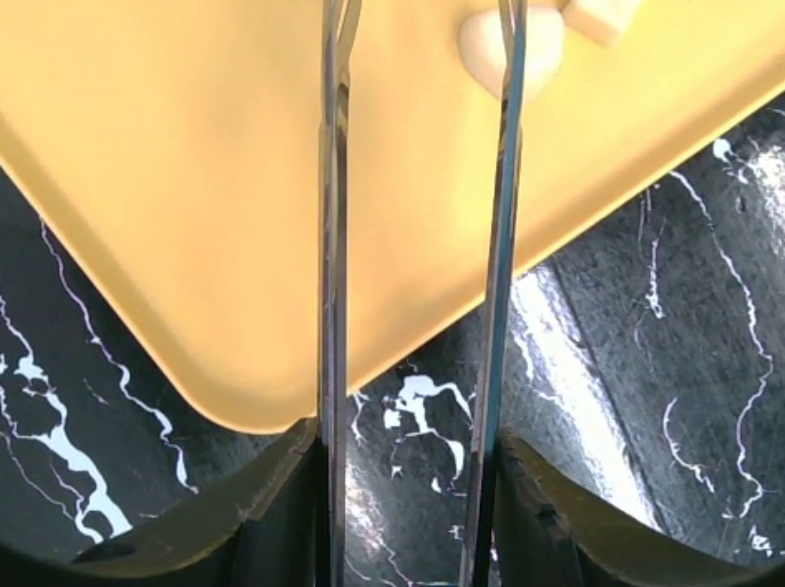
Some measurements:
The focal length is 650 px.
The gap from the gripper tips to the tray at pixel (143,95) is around 15.7 centimeters.
